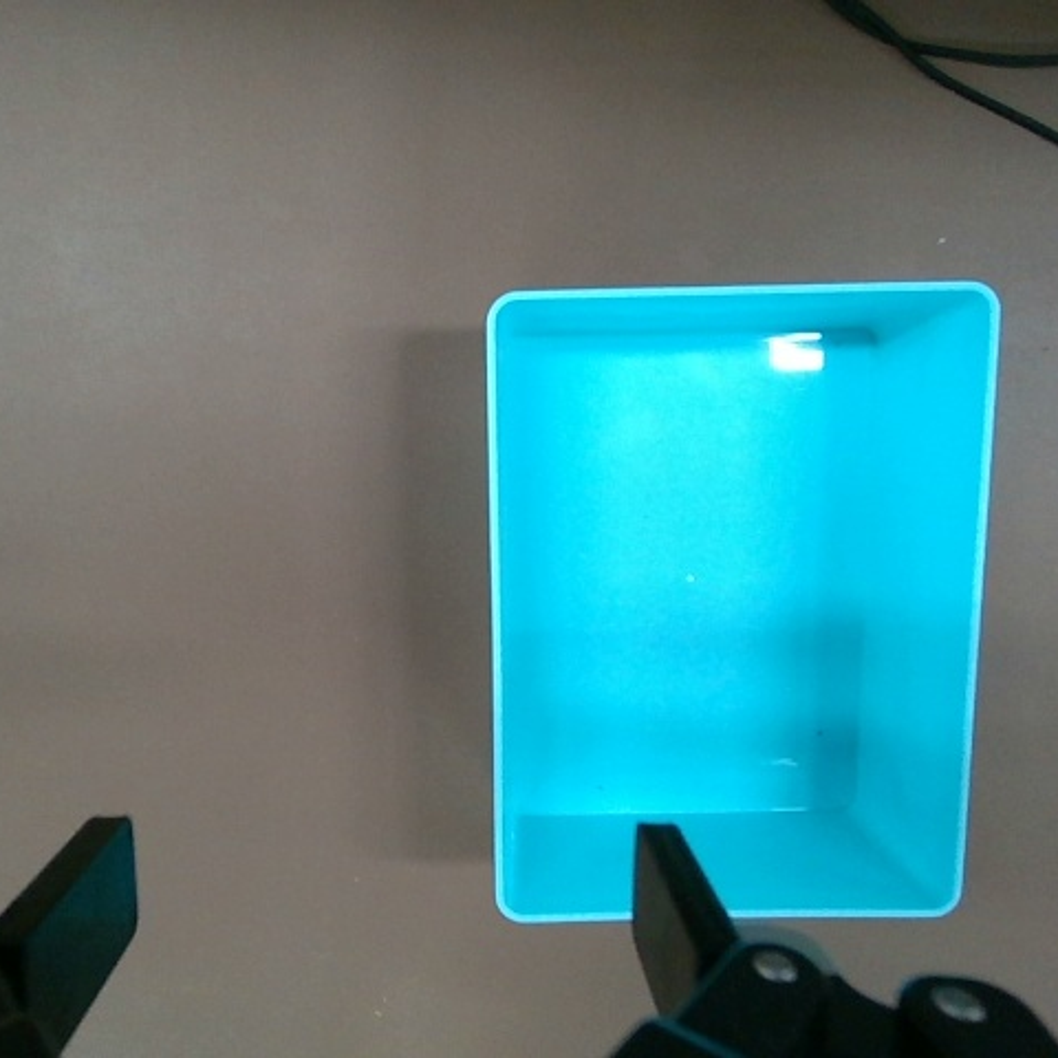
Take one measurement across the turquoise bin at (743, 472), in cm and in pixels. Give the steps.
Actual size ≈ 31.7 cm
Edges: (742, 287), (750, 915)
Size in the image = √((750 - 742)² + (915 - 287)²) = 628 px
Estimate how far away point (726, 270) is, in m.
0.494
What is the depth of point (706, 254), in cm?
49.3
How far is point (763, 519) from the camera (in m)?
0.511
